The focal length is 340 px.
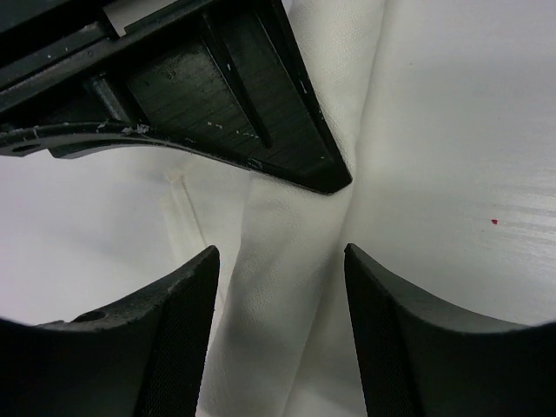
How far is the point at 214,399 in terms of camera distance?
0.159 meters

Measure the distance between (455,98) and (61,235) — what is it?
1.075ft

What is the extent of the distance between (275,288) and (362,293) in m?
0.050

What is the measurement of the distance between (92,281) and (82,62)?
0.716ft

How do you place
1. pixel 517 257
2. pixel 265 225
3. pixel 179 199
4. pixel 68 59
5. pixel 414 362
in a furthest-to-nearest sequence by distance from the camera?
pixel 179 199 > pixel 265 225 > pixel 517 257 > pixel 68 59 > pixel 414 362

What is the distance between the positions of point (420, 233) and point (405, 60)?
80 mm

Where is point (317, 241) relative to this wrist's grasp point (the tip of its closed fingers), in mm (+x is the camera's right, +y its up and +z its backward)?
(17, 5, 0)

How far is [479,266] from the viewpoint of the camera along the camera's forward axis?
0.127 m

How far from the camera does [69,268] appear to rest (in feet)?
0.948

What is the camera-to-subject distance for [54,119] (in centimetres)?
10.2

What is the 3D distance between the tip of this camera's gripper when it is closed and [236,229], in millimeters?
51

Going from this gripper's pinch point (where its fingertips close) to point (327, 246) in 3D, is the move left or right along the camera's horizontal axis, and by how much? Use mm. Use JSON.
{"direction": "right", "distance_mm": 22}

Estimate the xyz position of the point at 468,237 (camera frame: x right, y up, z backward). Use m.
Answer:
(0.071, -0.011, -0.130)

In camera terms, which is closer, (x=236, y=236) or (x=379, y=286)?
(x=379, y=286)

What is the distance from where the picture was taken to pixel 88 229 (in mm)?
283

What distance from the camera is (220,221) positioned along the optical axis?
0.662 feet

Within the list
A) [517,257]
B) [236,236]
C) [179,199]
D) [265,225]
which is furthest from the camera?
[179,199]

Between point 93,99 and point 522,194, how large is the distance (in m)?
0.148

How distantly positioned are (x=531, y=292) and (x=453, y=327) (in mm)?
78

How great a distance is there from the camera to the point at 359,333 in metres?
0.118

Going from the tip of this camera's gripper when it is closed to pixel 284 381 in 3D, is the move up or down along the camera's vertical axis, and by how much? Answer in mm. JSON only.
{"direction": "down", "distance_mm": 60}

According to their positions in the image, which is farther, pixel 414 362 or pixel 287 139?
pixel 287 139

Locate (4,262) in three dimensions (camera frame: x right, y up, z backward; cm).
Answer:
(-30.3, -5.8, -36.7)

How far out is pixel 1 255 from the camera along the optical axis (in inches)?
14.77

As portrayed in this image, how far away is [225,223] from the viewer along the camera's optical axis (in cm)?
19.9

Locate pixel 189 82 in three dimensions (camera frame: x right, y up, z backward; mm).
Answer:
(-30, 41, -108)

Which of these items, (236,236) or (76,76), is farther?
(236,236)
